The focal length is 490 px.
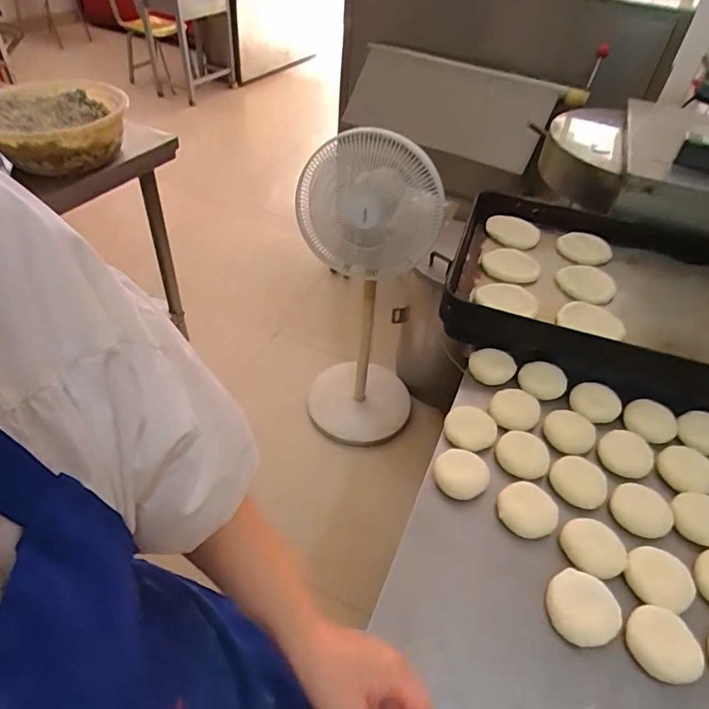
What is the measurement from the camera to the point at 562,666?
0.48m

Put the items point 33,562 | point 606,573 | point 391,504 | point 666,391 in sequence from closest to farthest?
point 33,562 < point 606,573 < point 666,391 < point 391,504

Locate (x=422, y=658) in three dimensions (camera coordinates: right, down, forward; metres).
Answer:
(0.065, 0.291, 0.471)

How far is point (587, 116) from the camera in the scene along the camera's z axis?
1.56 m

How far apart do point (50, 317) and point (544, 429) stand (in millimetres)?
634

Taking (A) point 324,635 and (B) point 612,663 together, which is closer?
(A) point 324,635

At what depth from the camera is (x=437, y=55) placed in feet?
5.85

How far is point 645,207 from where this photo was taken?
99.0 centimetres

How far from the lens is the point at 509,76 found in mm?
1638

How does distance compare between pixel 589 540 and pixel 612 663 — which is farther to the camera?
pixel 589 540

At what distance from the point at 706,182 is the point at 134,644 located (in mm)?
1231

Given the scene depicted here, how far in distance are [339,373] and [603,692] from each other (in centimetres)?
142.4

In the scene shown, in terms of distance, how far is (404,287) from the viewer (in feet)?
5.02

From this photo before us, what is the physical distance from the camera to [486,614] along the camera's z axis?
511mm

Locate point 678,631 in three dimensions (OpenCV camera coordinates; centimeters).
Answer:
(33.0, 28.2, 50.1)

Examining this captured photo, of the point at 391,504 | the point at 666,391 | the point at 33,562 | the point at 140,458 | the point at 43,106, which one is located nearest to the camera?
the point at 33,562

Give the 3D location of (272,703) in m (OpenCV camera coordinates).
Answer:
(-0.082, 0.347, 0.489)

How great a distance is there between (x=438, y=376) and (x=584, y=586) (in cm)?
113.1

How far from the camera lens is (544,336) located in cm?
74.4

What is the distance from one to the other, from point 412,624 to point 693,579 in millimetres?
328

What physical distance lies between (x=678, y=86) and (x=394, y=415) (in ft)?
5.72

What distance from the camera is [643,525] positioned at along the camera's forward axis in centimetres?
59.9

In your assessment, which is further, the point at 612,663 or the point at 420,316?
the point at 420,316
